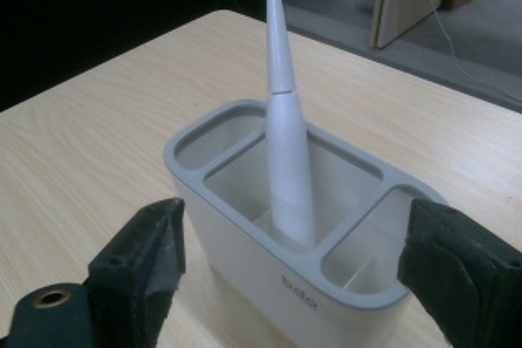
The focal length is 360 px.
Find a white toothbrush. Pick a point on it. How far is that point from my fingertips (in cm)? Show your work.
Where the fingertips would meet: at (289, 224), depth ≈ 11.2 cm
White toothbrush: at (287, 156), depth ≈ 20.2 cm
Forward = object depth − fingertip depth = 20.2 − 11.2 = 9.0 cm
Right of the fingertips ≈ 0.6 cm
Down from the fingertips ≈ -3.2 cm
Straight-line distance = √(forward² + right² + down²) = √(9.0² + 0.6² + (-3.2)²) = 9.6 cm
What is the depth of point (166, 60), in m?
0.491
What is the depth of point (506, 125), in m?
0.364
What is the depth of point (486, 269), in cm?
6.8
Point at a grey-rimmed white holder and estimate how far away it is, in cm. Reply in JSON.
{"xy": [275, 272], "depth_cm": 17.0}
